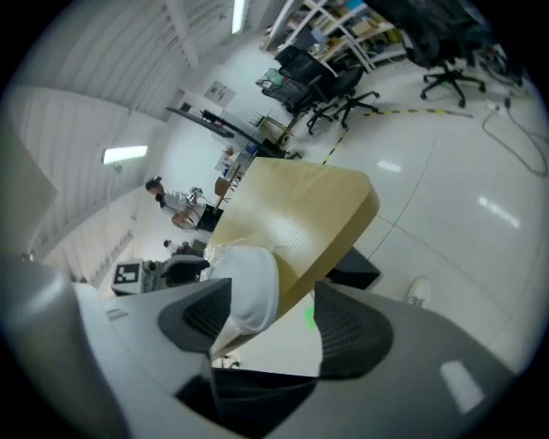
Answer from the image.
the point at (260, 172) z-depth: 39.5 centimeters
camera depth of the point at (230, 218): 47.7 centimeters
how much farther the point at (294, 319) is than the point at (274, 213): 59.4 centimeters
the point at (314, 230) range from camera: 12.6 centimeters
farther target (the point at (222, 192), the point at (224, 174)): The point at (224, 174)
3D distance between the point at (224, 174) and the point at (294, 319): 238.4 centimeters
